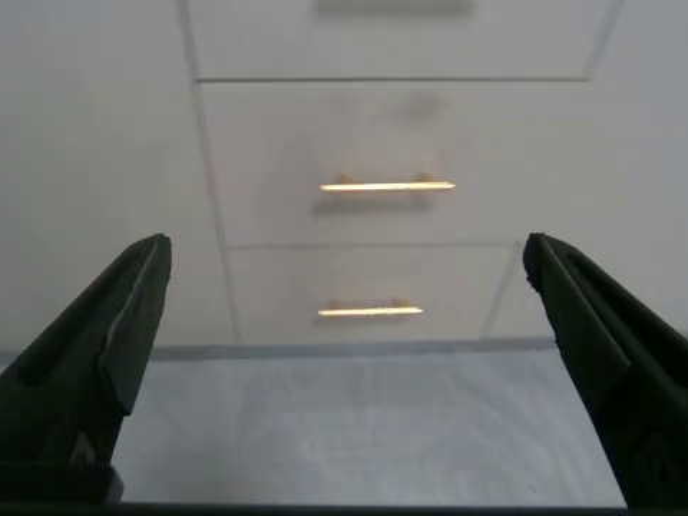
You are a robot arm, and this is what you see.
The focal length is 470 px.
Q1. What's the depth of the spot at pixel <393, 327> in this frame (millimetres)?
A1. 785 millimetres

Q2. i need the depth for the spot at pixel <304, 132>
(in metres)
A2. 0.504 metres

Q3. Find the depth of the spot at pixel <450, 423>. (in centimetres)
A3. 76.5 centimetres

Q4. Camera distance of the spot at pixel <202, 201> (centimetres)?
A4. 55.4 centimetres

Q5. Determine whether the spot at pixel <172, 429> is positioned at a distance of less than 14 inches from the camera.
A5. nope

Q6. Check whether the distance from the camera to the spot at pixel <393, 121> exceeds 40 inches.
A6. nope

